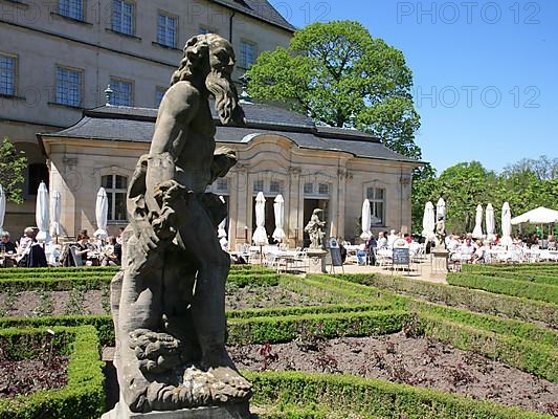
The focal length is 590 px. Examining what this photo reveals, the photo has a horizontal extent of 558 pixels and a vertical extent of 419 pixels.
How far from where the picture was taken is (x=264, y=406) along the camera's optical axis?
237 inches

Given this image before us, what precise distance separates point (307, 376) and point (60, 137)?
1954cm

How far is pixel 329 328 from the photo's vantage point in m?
9.42

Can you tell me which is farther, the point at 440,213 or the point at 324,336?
the point at 440,213

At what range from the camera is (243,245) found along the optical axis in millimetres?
22514

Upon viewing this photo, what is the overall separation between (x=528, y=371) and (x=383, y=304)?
3.34 metres

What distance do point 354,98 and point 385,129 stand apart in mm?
2630

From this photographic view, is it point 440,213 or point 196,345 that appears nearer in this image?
point 196,345

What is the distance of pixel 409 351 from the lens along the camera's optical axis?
28.7 ft

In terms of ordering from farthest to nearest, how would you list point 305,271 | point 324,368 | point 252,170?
1. point 252,170
2. point 305,271
3. point 324,368

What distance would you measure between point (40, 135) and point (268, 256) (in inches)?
416

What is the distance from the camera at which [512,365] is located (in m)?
7.99

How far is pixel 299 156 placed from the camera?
27.3 meters

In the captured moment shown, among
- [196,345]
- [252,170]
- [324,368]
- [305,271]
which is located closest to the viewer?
[196,345]

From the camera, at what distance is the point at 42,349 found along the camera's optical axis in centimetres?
786

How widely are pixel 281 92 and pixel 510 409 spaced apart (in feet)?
105

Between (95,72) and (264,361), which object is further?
(95,72)

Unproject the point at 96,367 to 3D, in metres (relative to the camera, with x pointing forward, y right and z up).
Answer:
(6.14, -1.88, -1.63)

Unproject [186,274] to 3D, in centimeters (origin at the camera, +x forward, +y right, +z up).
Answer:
(442, -69, -49)

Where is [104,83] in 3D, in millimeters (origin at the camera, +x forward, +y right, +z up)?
(34319, -10087, 7282)

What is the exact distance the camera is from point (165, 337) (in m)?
4.10

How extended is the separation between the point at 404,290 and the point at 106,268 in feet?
25.7

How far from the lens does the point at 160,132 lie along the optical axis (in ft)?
14.0
